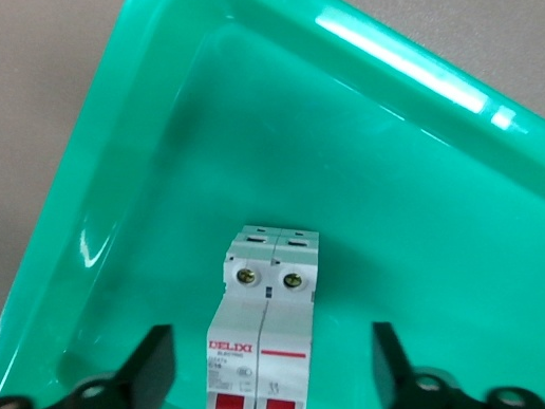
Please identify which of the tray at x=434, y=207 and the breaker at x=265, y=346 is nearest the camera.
The breaker, by the look of it.
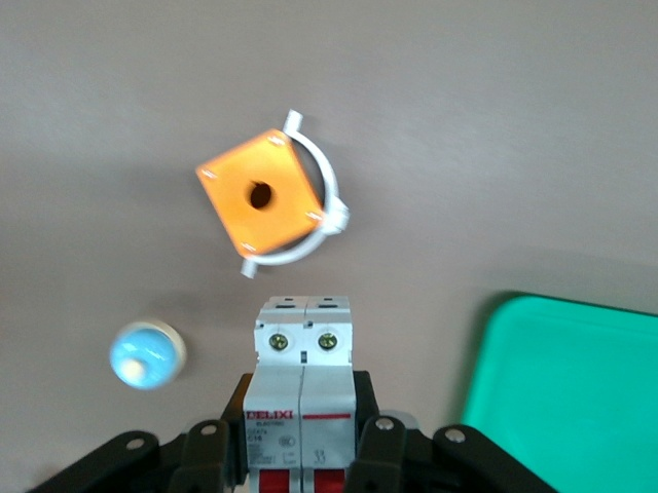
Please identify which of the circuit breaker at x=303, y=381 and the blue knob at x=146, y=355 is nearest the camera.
The circuit breaker, by the look of it.
